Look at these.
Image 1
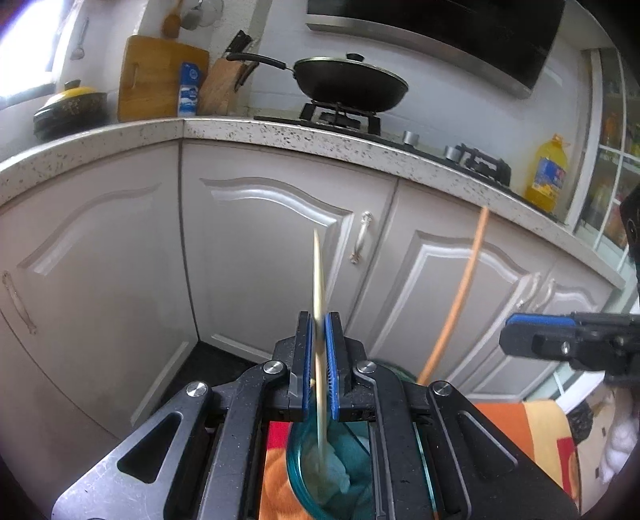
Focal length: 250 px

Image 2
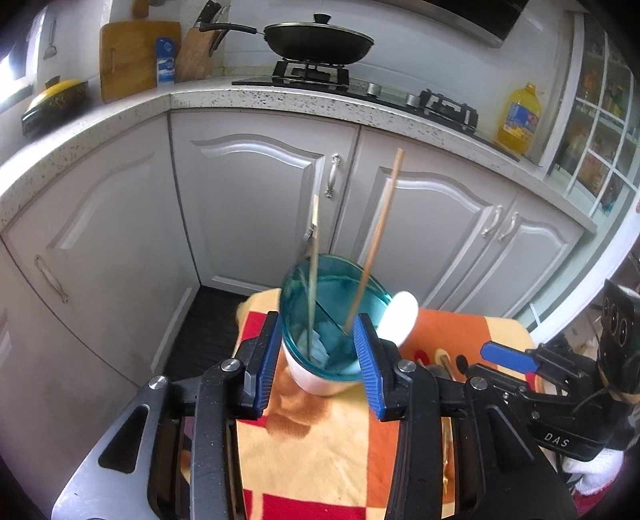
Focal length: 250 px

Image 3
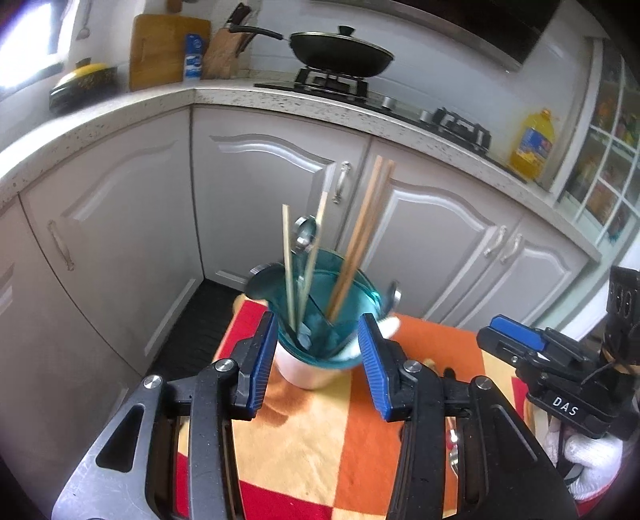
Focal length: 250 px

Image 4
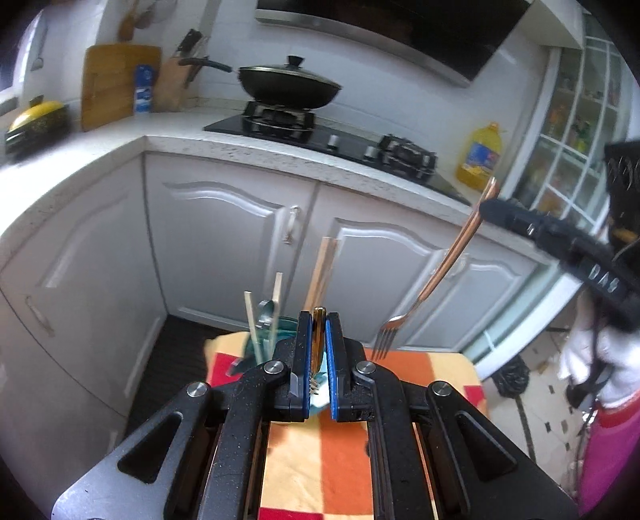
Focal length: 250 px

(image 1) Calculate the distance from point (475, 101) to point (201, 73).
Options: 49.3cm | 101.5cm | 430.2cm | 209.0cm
101.5cm

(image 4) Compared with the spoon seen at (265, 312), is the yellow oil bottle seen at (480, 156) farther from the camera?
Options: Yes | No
Yes

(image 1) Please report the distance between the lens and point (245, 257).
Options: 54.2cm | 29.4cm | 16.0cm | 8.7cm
54.2cm

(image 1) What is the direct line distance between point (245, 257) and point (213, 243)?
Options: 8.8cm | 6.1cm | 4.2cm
8.8cm

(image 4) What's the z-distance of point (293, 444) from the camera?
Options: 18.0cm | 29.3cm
29.3cm

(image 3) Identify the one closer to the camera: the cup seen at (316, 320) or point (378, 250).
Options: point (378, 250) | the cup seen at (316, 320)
the cup seen at (316, 320)

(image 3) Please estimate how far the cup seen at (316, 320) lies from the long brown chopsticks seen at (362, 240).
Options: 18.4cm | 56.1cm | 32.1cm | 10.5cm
10.5cm

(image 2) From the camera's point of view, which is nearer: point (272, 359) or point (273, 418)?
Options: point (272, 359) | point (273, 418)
point (272, 359)

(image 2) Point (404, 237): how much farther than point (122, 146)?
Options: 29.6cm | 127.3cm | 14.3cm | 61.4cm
29.6cm

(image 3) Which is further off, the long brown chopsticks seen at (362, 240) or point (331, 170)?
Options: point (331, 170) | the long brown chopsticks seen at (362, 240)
point (331, 170)

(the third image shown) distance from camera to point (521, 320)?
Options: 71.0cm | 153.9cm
71.0cm

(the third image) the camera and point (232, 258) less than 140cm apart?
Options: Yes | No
Yes

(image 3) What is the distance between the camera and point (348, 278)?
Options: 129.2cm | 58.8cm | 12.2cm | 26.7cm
26.7cm

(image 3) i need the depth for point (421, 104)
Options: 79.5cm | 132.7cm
79.5cm

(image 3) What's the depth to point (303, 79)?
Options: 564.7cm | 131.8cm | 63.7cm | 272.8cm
63.7cm

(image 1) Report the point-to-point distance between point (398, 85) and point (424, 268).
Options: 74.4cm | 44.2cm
44.2cm

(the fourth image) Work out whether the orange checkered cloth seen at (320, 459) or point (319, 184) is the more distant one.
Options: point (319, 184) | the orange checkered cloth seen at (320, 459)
point (319, 184)

